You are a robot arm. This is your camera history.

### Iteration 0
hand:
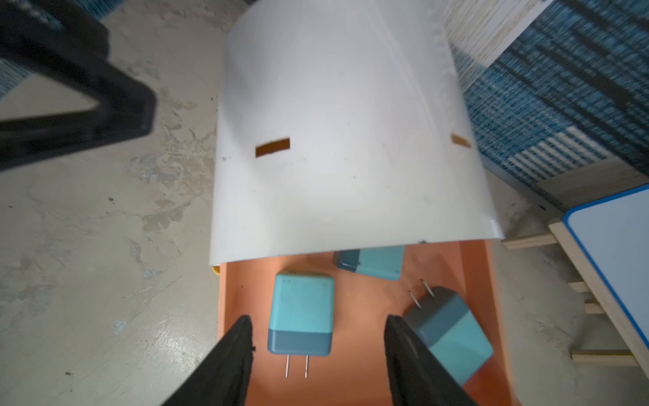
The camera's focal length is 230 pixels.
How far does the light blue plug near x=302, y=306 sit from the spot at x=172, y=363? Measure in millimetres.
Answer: 285
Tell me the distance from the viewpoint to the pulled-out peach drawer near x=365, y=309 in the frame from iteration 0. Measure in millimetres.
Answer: 175
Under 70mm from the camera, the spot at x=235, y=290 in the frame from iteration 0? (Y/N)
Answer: N

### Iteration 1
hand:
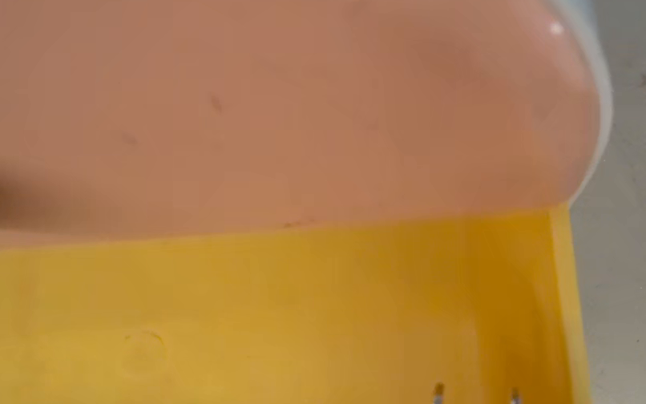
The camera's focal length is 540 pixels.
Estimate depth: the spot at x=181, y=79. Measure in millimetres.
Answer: 64

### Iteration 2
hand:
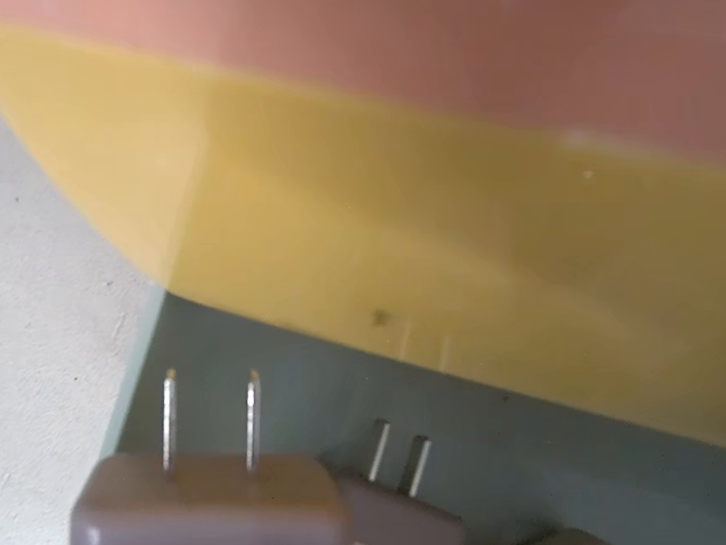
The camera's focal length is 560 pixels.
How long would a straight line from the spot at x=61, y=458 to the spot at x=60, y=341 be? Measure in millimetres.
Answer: 43

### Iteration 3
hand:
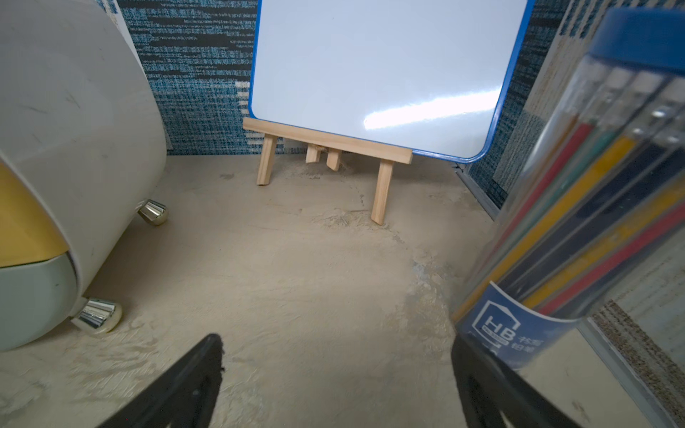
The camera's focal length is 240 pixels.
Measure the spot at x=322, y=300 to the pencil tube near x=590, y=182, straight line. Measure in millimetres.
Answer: 197
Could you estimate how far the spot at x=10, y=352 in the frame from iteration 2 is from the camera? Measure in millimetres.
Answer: 197
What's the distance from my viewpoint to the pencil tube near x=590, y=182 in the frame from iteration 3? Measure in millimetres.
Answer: 106
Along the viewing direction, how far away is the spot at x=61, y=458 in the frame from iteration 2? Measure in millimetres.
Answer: 190
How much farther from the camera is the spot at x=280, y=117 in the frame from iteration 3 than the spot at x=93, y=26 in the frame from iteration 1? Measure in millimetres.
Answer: 261
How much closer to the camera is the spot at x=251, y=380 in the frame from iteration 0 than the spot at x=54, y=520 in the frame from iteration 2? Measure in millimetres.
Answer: 30
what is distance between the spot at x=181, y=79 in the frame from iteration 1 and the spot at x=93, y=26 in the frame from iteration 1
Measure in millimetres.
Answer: 8
